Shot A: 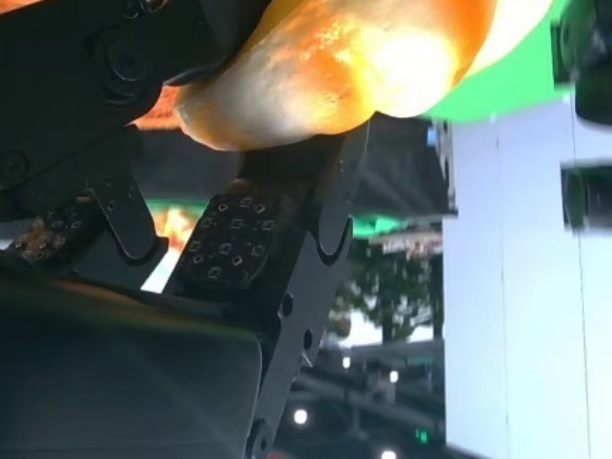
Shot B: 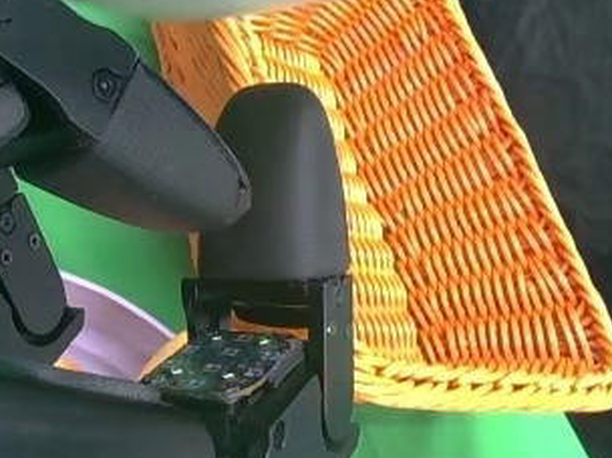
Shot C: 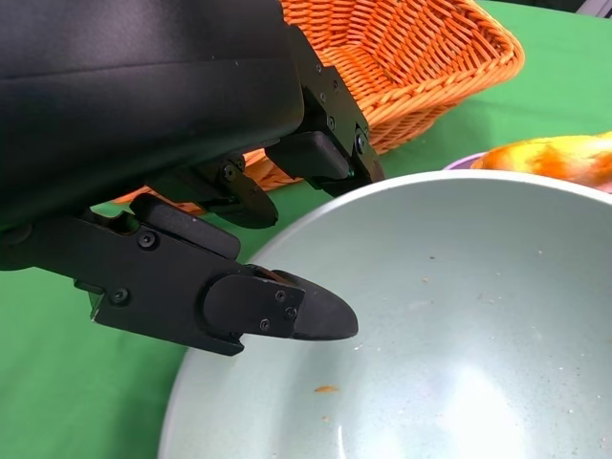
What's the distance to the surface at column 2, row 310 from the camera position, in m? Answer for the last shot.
Around 0.23m.

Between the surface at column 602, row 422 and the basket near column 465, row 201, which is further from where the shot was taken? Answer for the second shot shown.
That would be the surface at column 602, row 422.

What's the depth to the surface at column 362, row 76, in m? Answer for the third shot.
The camera is 0.37m from the surface at column 362, row 76.

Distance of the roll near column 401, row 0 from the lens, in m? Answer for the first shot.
0.09m or so.

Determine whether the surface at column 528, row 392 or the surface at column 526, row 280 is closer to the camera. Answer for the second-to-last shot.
The surface at column 528, row 392 is nearer.

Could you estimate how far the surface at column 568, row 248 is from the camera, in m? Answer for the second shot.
Its depth is about 0.39m.

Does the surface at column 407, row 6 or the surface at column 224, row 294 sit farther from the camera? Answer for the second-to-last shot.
I'd go with the surface at column 407, row 6.

